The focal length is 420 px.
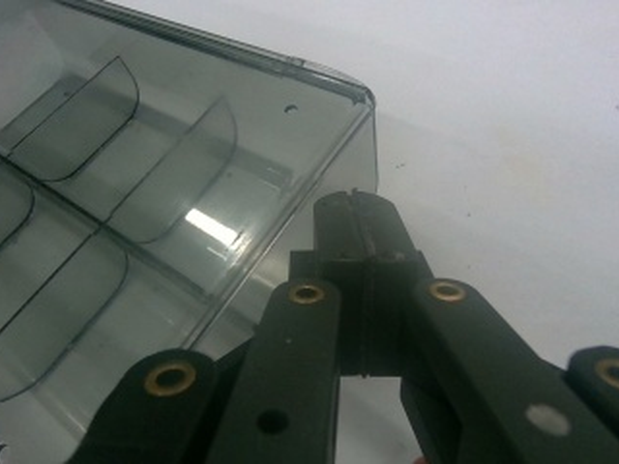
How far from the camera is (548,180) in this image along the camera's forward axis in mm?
138

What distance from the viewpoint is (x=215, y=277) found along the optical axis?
0.142 metres

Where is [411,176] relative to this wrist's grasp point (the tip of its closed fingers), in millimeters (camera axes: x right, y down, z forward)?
(25, -26, 37)

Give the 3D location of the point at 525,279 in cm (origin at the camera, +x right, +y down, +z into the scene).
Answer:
(6.5, 1.4, 12.4)

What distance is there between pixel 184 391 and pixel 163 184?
12.5 cm

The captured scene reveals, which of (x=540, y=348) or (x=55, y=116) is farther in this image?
(x=55, y=116)

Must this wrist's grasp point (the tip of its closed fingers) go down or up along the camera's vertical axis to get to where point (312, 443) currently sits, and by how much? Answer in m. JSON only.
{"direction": "down", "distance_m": 0.016}

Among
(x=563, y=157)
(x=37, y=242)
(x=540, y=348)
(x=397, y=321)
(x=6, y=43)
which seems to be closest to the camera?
(x=397, y=321)

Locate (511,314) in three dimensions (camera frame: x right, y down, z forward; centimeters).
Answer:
(5.8, 2.4, 11.9)

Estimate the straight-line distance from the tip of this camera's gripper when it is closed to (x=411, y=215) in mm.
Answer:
39

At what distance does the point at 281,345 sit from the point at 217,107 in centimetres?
14.7

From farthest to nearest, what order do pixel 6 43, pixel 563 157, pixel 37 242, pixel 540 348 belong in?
pixel 6 43, pixel 37 242, pixel 563 157, pixel 540 348

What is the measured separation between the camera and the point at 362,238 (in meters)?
0.085

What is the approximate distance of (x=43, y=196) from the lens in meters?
0.176

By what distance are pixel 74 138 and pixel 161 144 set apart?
4.5cm

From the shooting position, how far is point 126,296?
0.474 ft

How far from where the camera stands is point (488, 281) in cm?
12.6

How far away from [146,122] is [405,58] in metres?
0.117

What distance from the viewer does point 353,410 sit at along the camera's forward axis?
0.115 m

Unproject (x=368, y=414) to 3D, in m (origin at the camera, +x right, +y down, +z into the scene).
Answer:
(0.016, 0.050, 0.114)

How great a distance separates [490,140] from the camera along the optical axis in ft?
0.494

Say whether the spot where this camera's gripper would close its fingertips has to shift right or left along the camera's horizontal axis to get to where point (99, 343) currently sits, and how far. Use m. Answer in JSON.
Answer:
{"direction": "left", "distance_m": 0.079}

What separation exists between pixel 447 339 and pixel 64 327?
132 millimetres

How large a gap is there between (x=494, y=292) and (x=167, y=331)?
0.102m

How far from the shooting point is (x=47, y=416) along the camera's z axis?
0.127m

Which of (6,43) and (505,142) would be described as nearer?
(505,142)

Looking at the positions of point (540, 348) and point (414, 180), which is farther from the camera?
point (414, 180)
